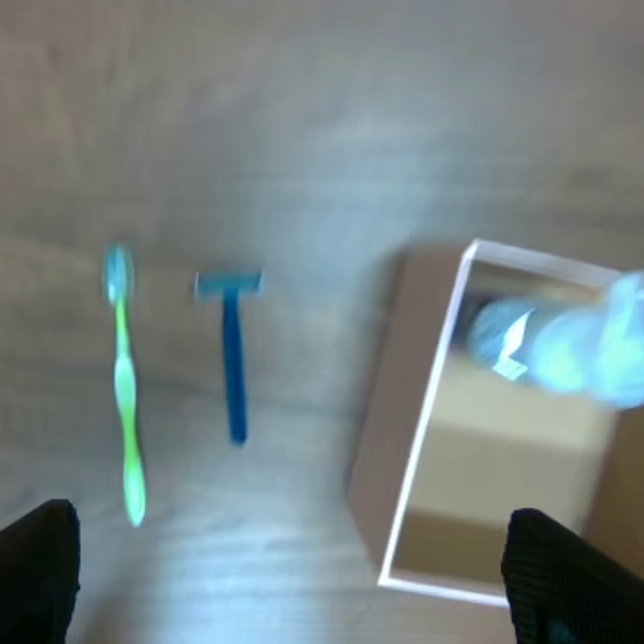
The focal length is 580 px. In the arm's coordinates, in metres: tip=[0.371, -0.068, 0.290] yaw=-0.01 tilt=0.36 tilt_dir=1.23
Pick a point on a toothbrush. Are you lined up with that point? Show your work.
Toothbrush: at (118, 260)
Going straight down, the gripper lands at: (241, 324)
Offset right in the picture ≈ -0.078 m
Offset up in the picture ≈ 0.041 m
Picture right, in the arm's axes = (cos(yaw), sin(yaw)) = (cos(-0.01), sin(-0.01)) = (1.000, -0.010)
Picture up, in the arm's axes = (-sin(yaw), cos(yaw)) = (0.010, 1.000)
Move = offset right × picture right + offset up × picture up = -0.078 × (1.000, -0.010) + 0.041 × (0.010, 1.000) = (-0.078, 0.042) m
Goal = tip + move = (0.371, -0.068) + (-0.078, 0.042) = (0.293, -0.026) m
Distance to move = √((-0.078)² + 0.042²) = 0.089 m
Lined up (within 0.02 m)? 0.089 ≥ 0.02, so no
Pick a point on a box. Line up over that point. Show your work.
Box: at (480, 446)
Going straight down, the gripper lands at: (241, 324)
Offset right in the picture ≈ 0.171 m
Offset up in the picture ≈ -0.089 m
Picture right, in the arm's axes = (cos(yaw), sin(yaw)) = (cos(-0.01), sin(-0.01)) = (1.000, -0.010)
Picture up, in the arm's axes = (-sin(yaw), cos(yaw)) = (0.010, 1.000)
Move = offset right × picture right + offset up × picture up = 0.171 × (1.000, -0.010) + (-0.089) × (0.010, 1.000) = (0.170, -0.091) m
Goal = tip + move = (0.371, -0.068) + (0.170, -0.091) = (0.541, -0.159) m
Distance to move = √(0.170² + (-0.091)²) = 0.193 m
Lined up already (within 0.02 m)? 0.193 ≥ 0.02, so no
